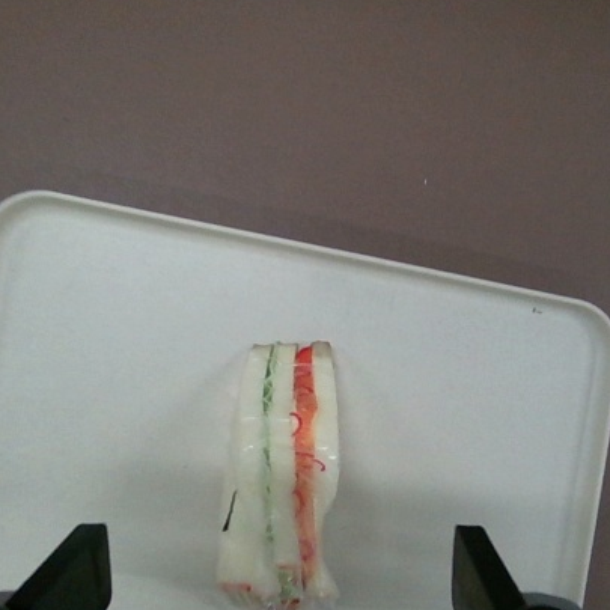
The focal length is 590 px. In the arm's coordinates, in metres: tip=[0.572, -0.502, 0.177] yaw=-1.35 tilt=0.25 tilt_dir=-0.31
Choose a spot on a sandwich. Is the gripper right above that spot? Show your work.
Sandwich: at (282, 481)
Where the gripper would land: (273, 471)
Offset right in the picture ≈ 0.004 m
Offset up in the picture ≈ -0.004 m
Picture right, in the arm's axes = (cos(yaw), sin(yaw)) = (cos(-1.35), sin(-1.35)) = (0.219, -0.976)
Picture up, in the arm's axes = (-sin(yaw), cos(yaw)) = (0.976, 0.219)
Move = offset right · picture right + offset up · picture up = 0.004 · (0.219, -0.976) + (-0.004) · (0.976, 0.219) = (-0.003, -0.005) m
Target = tip + move = (0.572, -0.502) + (-0.003, -0.005) = (0.569, -0.507) m
Distance to move = √((-0.003)² + (-0.005)²) = 0.006 m
Lined up (within 0.02 m)? 0.006 < 0.02, so yes
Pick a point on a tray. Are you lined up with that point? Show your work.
Tray: at (71, 369)
Where the gripper would land: (273, 471)
Offset right in the picture ≈ -0.109 m
Offset up in the picture ≈ 0.048 m
Picture right, in the arm's axes = (cos(yaw), sin(yaw)) = (cos(-1.35), sin(-1.35)) = (0.219, -0.976)
Picture up, in the arm's axes = (-sin(yaw), cos(yaw)) = (0.976, 0.219)
Move = offset right · picture right + offset up · picture up = -0.109 · (0.219, -0.976) + 0.048 · (0.976, 0.219) = (0.023, 0.117) m
Target = tip + move = (0.572, -0.502) + (0.023, 0.117) = (0.595, -0.385) m
Distance to move = √(0.023² + 0.117²) = 0.119 m
Lined up (within 0.02 m)? 0.119 ≥ 0.02, so no
